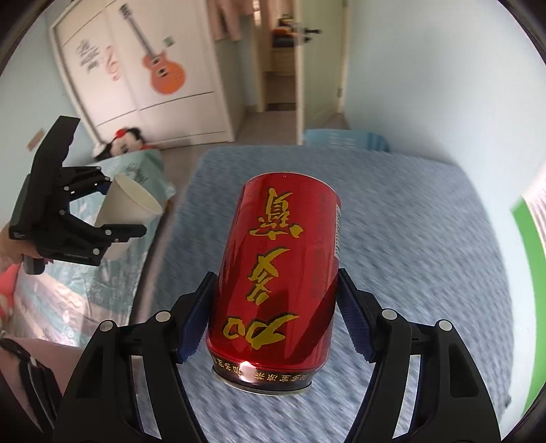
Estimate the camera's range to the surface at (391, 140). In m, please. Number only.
0.925
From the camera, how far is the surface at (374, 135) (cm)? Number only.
90.9
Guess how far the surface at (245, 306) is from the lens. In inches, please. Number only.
3.2
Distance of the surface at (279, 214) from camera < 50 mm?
No
